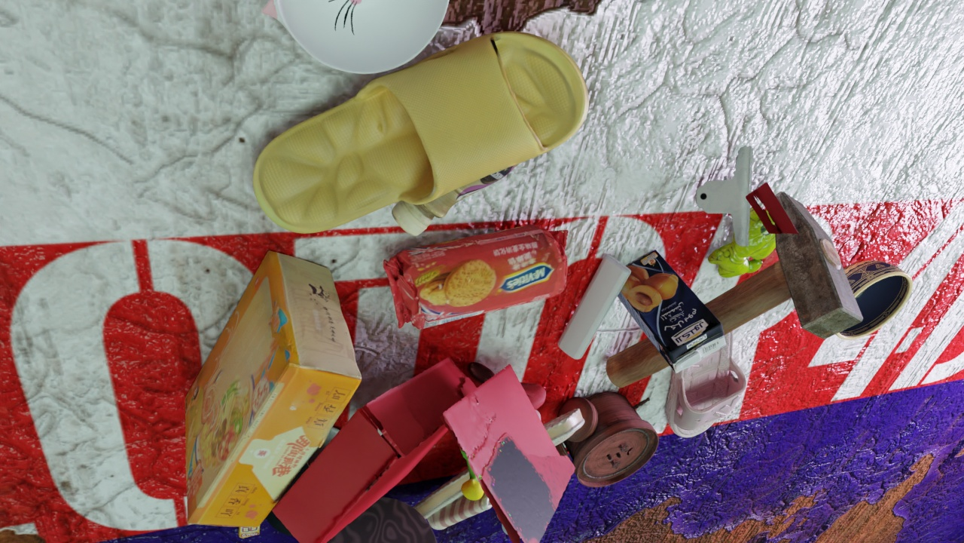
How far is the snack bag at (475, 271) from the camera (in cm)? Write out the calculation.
Edges: (391, 294), (566, 257)
True span ≈ 16.9 cm
Apparent span = √((566 - 391)² + (294 - 257)²) = 179 px
Focal length ≈ 690 px
Distance from the camera = focal length × true span / apparent span = 690 × 16.9 / 179 = 65.1 cm
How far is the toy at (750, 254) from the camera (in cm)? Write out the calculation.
Edges: (764, 226), (720, 276)
True span ≈ 7.5 cm
Apparent span = √((764 - 720)² + (276 - 226)²) = 67 px
Distance from the camera = focal length × true span / apparent span = 690 × 7.5 / 67 = 77.2 cm
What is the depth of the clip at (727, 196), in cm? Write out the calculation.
Edges: (743, 146), (740, 245)
True span ≈ 10.2 cm
Apparent span = √((743 - 740)² + (245 - 146)²) = 99 px
Distance from the camera = focal length × true span / apparent span = 690 × 10.2 / 99 = 71.1 cm
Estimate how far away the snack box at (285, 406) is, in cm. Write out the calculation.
Edges: (330, 270), (188, 523)
True span ≈ 25.4 cm
Apparent span = √((330 - 188)² + (523 - 270)²) = 290 px
Distance from the camera = focal length × true span / apparent span = 690 × 25.4 / 290 = 60.4 cm
